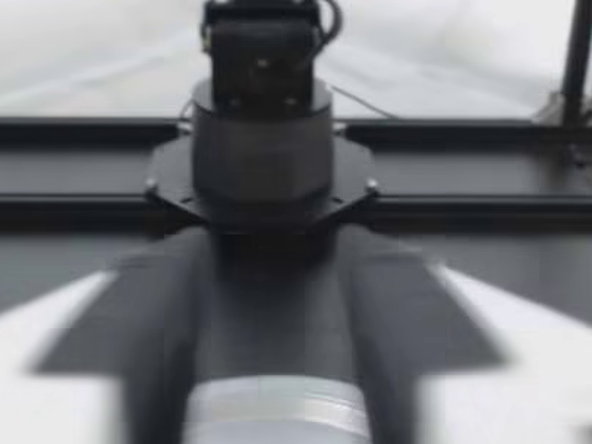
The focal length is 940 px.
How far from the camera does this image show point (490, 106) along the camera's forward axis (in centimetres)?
101.1

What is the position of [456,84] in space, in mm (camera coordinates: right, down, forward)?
(173, -149, 1012)

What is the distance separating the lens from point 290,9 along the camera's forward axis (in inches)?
25.66

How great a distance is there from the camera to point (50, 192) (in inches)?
31.11

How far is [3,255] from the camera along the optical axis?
728 millimetres

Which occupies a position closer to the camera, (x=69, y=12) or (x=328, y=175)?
(x=328, y=175)

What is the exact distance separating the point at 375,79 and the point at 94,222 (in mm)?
375

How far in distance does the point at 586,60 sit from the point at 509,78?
0.111 metres

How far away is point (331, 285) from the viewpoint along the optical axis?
2.309ft

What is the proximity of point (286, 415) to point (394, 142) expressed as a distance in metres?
0.419

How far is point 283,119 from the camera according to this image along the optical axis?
2.310ft

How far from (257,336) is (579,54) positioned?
1.514ft

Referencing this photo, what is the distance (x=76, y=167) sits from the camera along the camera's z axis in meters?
0.861

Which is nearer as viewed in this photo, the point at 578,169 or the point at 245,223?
the point at 245,223

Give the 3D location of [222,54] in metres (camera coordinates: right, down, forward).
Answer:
(-0.053, -0.120, 0.669)

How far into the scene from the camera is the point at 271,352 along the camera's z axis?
0.631 metres

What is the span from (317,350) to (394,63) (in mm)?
464

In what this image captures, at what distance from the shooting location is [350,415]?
566 millimetres

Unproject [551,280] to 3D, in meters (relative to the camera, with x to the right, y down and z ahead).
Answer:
(0.196, 0.045, 0.722)

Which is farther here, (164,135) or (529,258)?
(164,135)

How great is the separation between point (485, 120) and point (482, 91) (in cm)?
9.0
